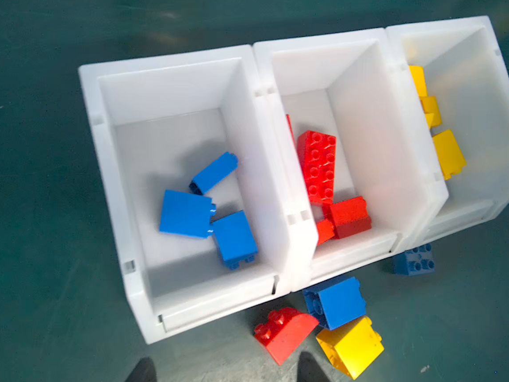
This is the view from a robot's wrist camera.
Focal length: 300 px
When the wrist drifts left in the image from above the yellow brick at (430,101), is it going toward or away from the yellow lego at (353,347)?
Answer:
toward
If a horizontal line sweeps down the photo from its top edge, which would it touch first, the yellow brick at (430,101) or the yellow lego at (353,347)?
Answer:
the yellow brick
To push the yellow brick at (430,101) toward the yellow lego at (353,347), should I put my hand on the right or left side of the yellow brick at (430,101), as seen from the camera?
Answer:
right
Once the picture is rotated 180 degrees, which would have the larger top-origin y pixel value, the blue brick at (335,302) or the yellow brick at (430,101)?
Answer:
the yellow brick
